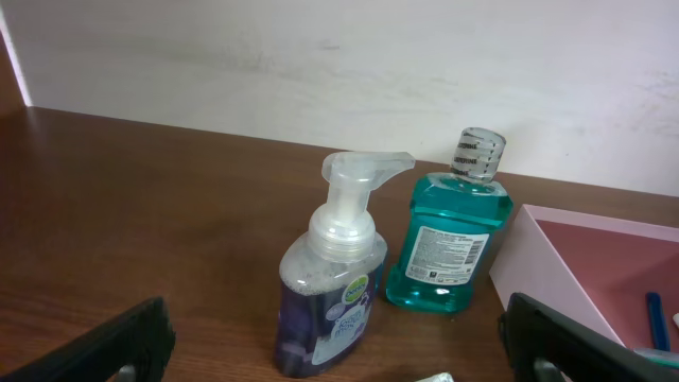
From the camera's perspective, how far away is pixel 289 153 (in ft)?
1.917

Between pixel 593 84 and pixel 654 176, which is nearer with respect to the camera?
pixel 593 84

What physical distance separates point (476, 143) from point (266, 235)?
9.80 inches

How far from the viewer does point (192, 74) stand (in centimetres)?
57.0

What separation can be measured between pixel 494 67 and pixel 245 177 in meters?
0.422

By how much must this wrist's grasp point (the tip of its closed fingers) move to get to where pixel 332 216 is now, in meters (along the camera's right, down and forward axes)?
(-0.003, -0.020, 0.103)

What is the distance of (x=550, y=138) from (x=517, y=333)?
616 mm

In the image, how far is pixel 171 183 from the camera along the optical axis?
0.457 meters

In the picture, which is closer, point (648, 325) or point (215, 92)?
point (648, 325)

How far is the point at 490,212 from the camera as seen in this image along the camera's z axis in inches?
10.21

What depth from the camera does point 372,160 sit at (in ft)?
0.642

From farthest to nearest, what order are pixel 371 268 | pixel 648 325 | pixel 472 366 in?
1. pixel 648 325
2. pixel 472 366
3. pixel 371 268

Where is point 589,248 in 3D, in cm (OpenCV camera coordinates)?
(25.8, 5.9, 35.4)

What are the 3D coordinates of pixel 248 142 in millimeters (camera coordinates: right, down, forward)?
(-159, -86, 601)

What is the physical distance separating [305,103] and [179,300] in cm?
38.6

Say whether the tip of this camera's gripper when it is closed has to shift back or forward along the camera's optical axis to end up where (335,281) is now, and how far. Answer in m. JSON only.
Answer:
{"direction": "forward", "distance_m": 0.111}

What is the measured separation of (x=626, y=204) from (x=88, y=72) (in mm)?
950

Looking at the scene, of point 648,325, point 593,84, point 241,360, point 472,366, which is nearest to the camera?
point 241,360

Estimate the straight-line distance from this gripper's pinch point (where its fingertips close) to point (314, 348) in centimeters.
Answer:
15.7

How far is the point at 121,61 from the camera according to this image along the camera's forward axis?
0.565 meters

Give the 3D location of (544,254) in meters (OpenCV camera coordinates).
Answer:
(0.174, 0.053, 0.290)

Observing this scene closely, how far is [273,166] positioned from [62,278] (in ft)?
0.984

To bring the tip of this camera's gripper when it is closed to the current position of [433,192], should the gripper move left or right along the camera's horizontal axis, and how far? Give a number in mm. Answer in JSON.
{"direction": "right", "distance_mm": 71}

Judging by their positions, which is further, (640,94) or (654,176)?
(654,176)

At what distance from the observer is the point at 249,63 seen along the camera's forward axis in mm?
556

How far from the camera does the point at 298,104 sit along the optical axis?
0.587 meters

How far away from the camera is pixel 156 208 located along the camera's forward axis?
15.94 inches
